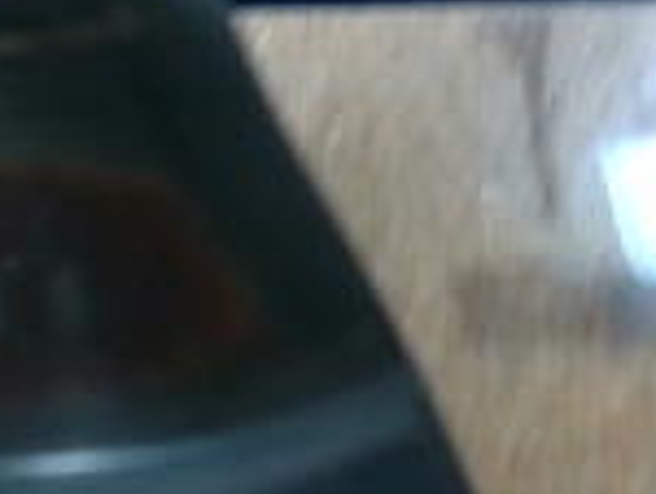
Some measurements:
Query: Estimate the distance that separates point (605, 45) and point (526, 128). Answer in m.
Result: I'd say 0.017 m.
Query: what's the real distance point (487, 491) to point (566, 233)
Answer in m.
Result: Close to 0.038 m.
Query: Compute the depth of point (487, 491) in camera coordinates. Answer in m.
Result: Somewhere near 0.184 m.
